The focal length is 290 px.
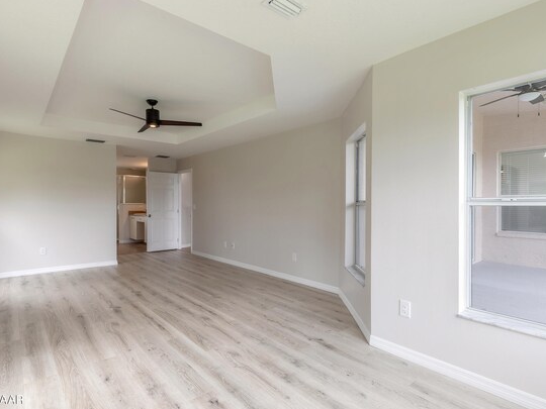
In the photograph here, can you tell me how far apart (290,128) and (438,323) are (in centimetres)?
328

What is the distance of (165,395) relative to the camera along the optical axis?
1.87 meters

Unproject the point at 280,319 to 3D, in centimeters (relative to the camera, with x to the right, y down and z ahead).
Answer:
(8, 121, 310)

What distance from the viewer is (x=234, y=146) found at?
5.71 meters

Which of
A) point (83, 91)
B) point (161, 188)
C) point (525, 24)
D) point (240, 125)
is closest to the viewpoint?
point (525, 24)

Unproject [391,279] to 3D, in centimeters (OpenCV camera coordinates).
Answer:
(96, 61, 240)

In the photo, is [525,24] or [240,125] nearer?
[525,24]

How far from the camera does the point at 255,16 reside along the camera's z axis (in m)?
1.81

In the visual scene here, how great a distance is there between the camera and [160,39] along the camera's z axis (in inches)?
93.2

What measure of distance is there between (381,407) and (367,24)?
94.8 inches

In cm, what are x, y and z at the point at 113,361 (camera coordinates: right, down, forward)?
(-123, 121, 225)

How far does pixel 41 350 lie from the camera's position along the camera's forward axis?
2.39m

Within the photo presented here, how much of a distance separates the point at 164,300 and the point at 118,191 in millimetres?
7025

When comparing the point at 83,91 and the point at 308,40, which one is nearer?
the point at 308,40

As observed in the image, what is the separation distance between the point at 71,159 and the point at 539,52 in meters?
6.28

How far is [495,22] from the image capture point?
188cm

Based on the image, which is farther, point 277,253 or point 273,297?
point 277,253

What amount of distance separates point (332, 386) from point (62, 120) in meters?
4.95

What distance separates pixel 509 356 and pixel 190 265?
16.3ft

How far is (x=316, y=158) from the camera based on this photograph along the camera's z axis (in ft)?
13.8

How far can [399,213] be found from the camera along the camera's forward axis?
2.35 m

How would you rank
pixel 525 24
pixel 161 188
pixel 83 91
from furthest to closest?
pixel 161 188
pixel 83 91
pixel 525 24

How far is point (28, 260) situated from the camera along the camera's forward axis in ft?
16.0
